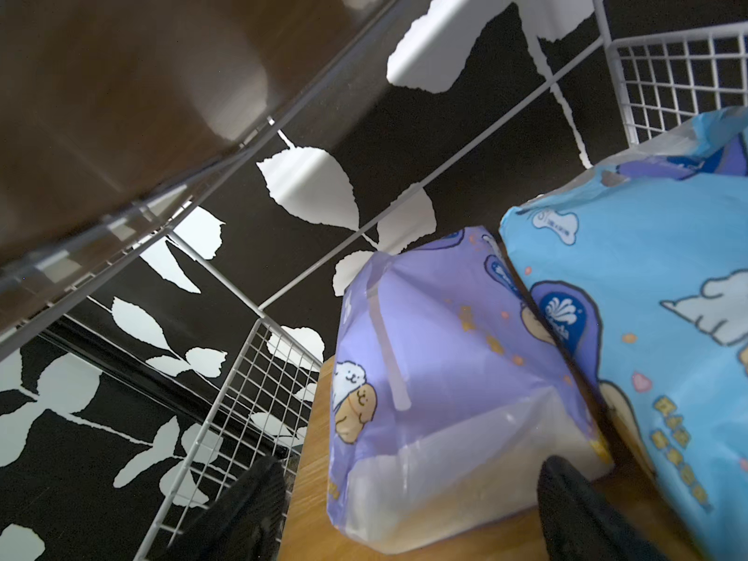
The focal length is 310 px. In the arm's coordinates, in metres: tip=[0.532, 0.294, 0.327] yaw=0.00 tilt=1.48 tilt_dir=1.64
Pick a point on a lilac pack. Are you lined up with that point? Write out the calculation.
Lilac pack: at (468, 367)
Spot straight below the gripper: (489, 534)
Gap right in the image ≈ 0.026 m (measured parallel to the ground, though from here the point appears left of the landing spot)
Gap up in the image ≈ 0.023 m
Image right, in the arm's axes = (cos(yaw), sin(yaw)) = (cos(0.00), sin(0.00)) = (1.000, 0.000)
Image up, in the arm's axes = (-sin(yaw), cos(yaw)) = (0.000, 1.000)
Move = gap right · image right + gap up · image up = 0.026 · (1.000, 0.000) + 0.023 · (0.000, 1.000) = (0.026, 0.023) m
New position = tip + move = (0.532, 0.294) + (0.026, 0.023) = (0.558, 0.317) m
Distance to move = √(0.026² + 0.023²) = 0.035 m
Lined up (within 0.02 m)? 0.035 ≥ 0.02, so no
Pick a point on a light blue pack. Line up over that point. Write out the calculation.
Light blue pack: at (686, 263)
Spot straight below the gripper: (489, 534)
Gap right in the image ≈ 0.093 m
Gap up in the image ≈ 0.025 m
Image right, in the arm's axes = (cos(yaw), sin(yaw)) = (cos(0.00), sin(0.00)) = (1.000, 0.000)
Image up, in the arm's axes = (-sin(yaw), cos(yaw)) = (0.000, 1.000)
Move = gap right · image right + gap up · image up = 0.093 · (1.000, 0.000) + 0.025 · (0.000, 1.000) = (0.093, 0.025) m
New position = tip + move = (0.532, 0.294) + (0.093, 0.025) = (0.625, 0.319) m
Distance to move = √(0.093² + 0.025²) = 0.096 m
Lined up to begin with (within 0.02 m)? 0.096 ≥ 0.02, so no
